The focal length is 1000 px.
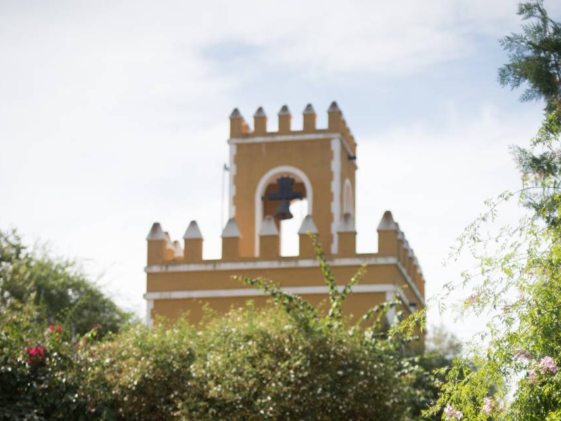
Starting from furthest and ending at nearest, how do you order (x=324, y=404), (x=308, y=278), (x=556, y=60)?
(x=308, y=278) → (x=324, y=404) → (x=556, y=60)

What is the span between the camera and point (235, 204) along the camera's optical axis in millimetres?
22995

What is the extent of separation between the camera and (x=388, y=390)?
13.1 m

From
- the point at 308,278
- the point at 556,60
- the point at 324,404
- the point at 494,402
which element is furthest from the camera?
the point at 308,278

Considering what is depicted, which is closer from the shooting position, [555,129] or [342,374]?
[555,129]

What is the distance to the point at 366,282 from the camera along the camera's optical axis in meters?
20.6

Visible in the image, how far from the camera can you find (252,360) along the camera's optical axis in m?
13.2

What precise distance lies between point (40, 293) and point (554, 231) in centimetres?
2259

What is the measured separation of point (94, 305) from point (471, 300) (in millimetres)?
22819

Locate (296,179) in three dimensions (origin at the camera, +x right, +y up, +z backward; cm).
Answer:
(36, 72, -2299)

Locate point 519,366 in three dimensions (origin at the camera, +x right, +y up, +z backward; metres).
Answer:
(1.42, -0.92, -5.97)

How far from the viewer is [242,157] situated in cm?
2325

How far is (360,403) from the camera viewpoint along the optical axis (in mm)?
12779

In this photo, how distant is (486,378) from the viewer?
613 centimetres

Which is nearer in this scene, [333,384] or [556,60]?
[556,60]

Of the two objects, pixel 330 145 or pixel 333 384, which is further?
pixel 330 145

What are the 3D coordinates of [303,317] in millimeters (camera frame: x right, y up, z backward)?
(308, -1429, -13424)

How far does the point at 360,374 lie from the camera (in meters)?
12.9

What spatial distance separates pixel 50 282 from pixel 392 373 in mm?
16069

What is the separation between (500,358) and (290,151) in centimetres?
1722

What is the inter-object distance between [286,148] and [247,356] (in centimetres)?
1052

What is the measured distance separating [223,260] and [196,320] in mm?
1402

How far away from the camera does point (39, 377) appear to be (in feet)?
42.7
